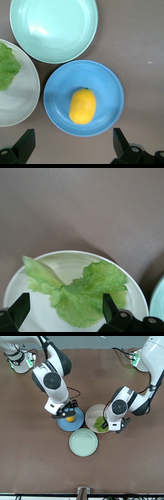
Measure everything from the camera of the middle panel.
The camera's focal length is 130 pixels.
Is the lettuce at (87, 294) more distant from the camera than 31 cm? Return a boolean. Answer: false
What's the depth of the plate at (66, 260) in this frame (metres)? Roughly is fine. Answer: Approximately 0.19 m.
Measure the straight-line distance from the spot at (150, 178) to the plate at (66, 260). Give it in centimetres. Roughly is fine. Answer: Best guess: 16 cm.
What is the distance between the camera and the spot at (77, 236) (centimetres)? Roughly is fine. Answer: It's about 20 cm away.
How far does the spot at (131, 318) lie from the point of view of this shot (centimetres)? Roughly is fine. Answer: Somewhere near 11 cm.
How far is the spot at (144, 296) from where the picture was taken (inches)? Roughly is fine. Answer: I'd say 8 in.
